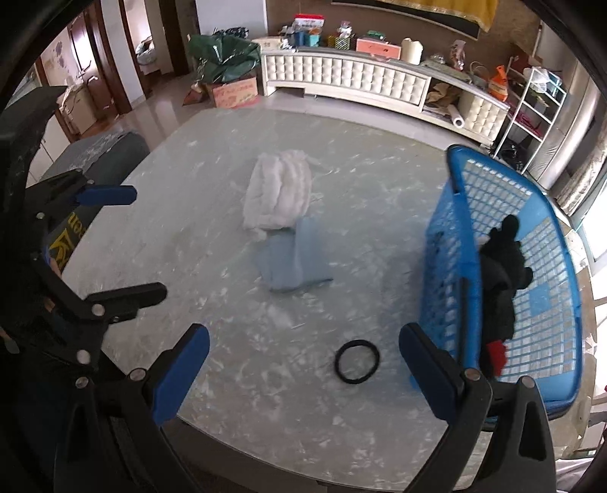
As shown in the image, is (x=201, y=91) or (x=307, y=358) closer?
(x=307, y=358)

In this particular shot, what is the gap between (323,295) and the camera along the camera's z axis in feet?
0.817

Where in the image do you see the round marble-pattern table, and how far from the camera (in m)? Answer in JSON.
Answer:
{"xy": [227, 379], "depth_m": 0.206}

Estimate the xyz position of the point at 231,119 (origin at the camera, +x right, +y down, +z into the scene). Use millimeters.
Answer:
(-171, -320, 445)

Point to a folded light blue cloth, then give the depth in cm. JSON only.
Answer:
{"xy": [294, 257], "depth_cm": 26.6}

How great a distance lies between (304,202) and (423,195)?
0.192 metres

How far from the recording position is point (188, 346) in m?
0.083

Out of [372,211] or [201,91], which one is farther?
[201,91]

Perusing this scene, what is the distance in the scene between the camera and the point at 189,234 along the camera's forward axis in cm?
29.1

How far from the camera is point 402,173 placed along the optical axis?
34.8cm

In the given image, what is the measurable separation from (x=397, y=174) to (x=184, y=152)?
40.6cm

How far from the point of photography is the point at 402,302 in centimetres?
24.4

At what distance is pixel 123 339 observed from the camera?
0.717ft

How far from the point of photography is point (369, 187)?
329 mm

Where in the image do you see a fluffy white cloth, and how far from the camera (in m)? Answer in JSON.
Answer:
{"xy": [279, 195], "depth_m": 0.294}

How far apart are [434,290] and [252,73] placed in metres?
1.690

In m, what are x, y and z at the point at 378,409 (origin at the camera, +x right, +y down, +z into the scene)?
(0.073, 0.149, 0.189)

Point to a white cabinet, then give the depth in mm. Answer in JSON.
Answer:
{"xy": [360, 79], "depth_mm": 1117}

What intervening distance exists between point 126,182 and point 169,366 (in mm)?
485

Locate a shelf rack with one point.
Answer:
(531, 102)

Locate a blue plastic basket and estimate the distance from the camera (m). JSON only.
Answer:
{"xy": [459, 242], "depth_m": 0.153}

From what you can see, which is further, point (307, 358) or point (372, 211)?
point (372, 211)

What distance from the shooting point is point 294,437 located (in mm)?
178
